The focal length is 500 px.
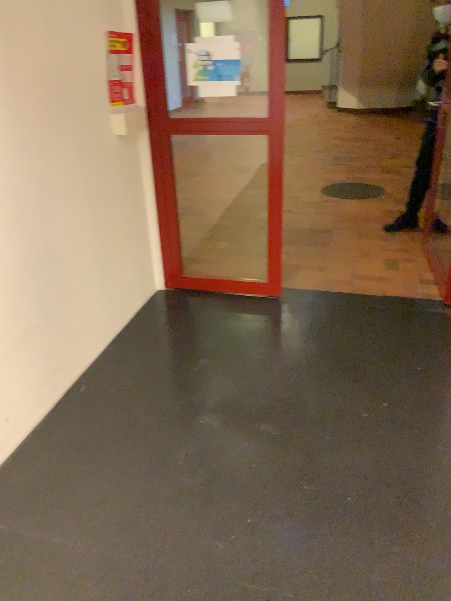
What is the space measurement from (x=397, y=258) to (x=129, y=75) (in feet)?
7.42

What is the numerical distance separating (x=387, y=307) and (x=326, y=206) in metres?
2.09

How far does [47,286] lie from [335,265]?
2.15m

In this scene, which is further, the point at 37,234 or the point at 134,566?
the point at 37,234

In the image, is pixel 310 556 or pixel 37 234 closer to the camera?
pixel 310 556

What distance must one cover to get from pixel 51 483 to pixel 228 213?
3.45 metres

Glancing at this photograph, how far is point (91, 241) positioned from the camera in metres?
2.54

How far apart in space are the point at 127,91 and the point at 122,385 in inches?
60.0

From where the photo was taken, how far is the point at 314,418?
7.17 ft

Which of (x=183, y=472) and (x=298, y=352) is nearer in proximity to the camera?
(x=183, y=472)

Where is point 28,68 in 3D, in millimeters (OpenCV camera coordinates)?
(-766, -882, 1952)

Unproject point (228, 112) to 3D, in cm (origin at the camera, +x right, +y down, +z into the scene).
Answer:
(2, -100, 276)

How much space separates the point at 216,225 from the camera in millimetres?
4605

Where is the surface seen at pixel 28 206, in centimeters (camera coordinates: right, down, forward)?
(-80, -36, 204)

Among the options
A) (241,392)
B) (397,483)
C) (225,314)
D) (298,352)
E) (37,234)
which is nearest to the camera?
(397,483)

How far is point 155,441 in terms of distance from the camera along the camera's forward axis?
209cm

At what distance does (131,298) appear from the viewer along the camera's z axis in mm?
3068

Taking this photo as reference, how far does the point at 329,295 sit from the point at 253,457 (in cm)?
150

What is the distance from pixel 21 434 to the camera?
6.90 ft

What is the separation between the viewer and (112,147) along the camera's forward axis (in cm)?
263

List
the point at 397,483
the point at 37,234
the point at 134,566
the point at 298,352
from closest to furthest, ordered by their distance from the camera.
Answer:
the point at 134,566
the point at 397,483
the point at 37,234
the point at 298,352

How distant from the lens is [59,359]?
2.37m

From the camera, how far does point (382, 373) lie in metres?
2.46
